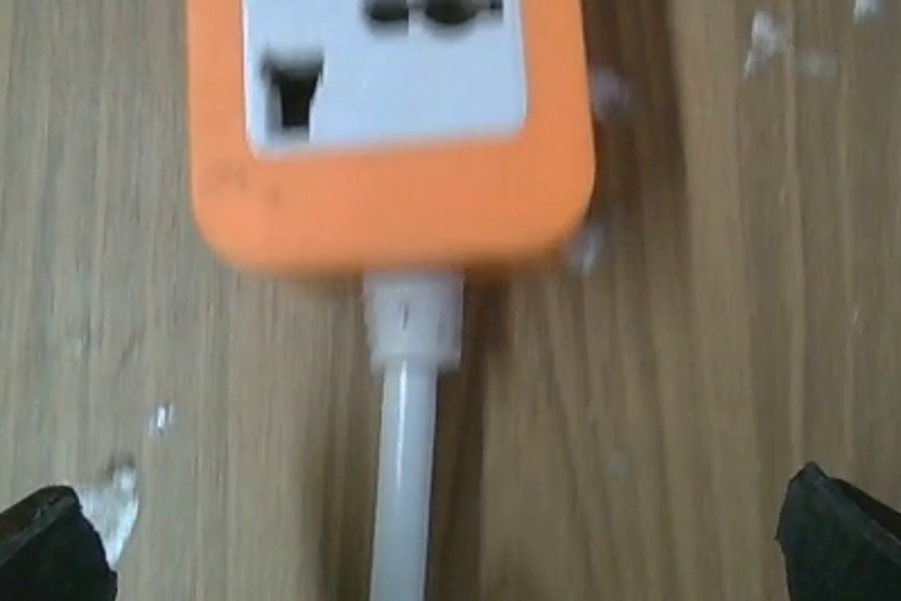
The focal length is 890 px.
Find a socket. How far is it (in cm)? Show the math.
Pixel: (382, 28)
Edges: (245, 22), (506, 2)
Size in pixels = √((506 - 245)² + (22 - 2)²) = 262 px
True size ≈ 3.1 cm
Distance = focal length · true size / size in pixels = 890 · 3.1 / 262 = 10.5 cm
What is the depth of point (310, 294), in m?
0.134
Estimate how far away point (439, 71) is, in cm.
10.1
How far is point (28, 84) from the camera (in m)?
0.142
